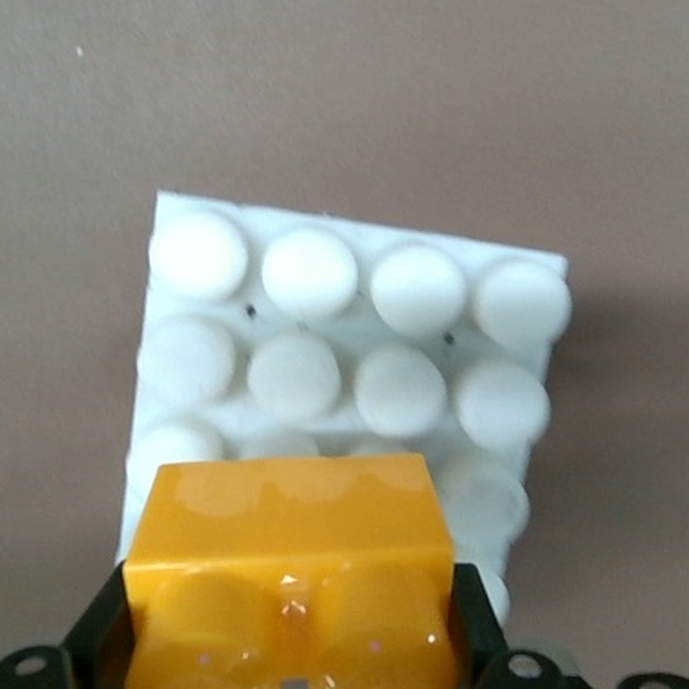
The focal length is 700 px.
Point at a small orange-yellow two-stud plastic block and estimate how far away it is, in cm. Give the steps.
Position in the image: (274, 572)
Edges: (132, 609), (448, 596)
Apparent size = sqrt((448 - 132)^2 + (609 - 596)^2) = 316 px
Actual size ≈ 6.0 cm
Depth = focal length * actual size / apparent size = 700 * 6.0 / 316 = 13.3 cm
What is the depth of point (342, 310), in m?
0.210
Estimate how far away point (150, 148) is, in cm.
21.0
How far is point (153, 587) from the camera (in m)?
0.129
